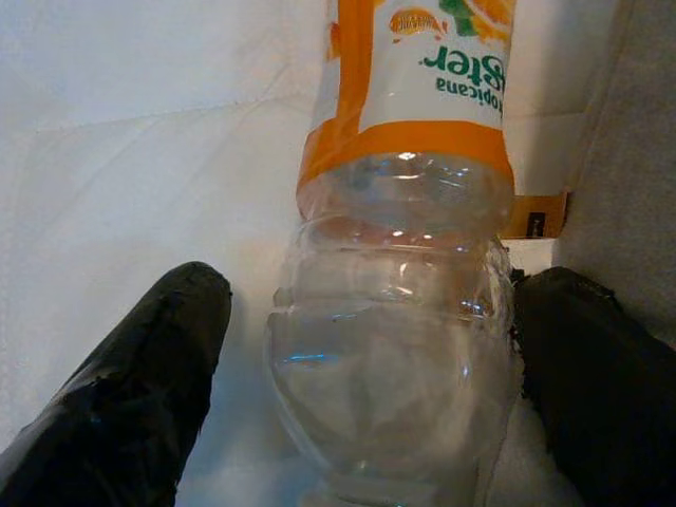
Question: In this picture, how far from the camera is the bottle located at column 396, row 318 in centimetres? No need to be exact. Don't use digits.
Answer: Eight centimetres

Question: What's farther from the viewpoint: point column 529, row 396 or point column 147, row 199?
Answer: Point column 147, row 199

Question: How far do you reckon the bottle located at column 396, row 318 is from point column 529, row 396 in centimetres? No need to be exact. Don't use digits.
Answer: Four centimetres

